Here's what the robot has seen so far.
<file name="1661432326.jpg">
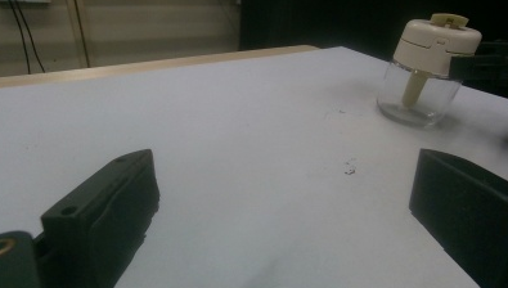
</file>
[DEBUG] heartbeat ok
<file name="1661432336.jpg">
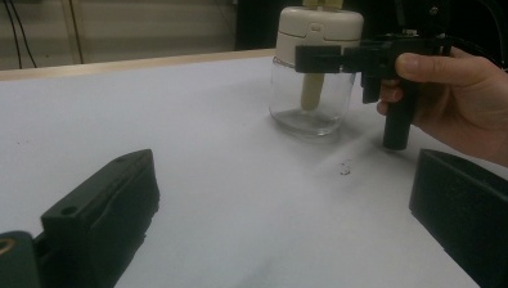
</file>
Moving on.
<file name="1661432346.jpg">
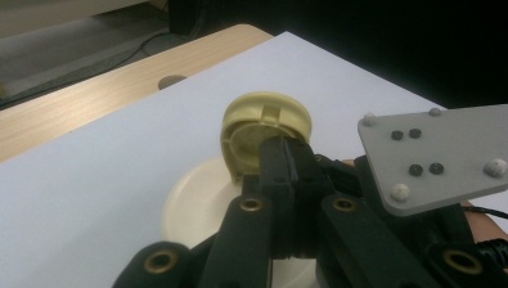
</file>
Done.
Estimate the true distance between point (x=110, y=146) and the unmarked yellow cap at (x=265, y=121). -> 23.9cm
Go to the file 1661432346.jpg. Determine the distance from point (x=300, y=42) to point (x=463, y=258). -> 49.2cm
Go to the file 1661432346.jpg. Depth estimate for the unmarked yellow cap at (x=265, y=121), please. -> 9.7cm
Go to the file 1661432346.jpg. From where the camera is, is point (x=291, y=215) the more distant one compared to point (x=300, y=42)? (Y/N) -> N
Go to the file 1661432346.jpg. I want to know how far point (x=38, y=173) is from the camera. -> 25.1cm
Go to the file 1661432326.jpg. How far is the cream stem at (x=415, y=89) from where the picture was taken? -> 32.8cm
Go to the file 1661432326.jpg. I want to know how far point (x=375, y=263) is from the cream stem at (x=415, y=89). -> 23.4cm
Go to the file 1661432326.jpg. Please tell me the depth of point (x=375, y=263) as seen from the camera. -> 17.9cm
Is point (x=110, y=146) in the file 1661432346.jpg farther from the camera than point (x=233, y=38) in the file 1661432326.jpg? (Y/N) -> N
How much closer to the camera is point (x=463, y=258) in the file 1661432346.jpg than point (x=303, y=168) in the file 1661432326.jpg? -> 19.5cm
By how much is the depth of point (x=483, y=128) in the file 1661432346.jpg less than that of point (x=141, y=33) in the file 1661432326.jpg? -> 134.1cm
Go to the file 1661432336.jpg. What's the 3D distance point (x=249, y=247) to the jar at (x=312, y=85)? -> 15.6cm
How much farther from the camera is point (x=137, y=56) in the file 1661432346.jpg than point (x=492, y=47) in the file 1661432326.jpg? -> 122.6cm
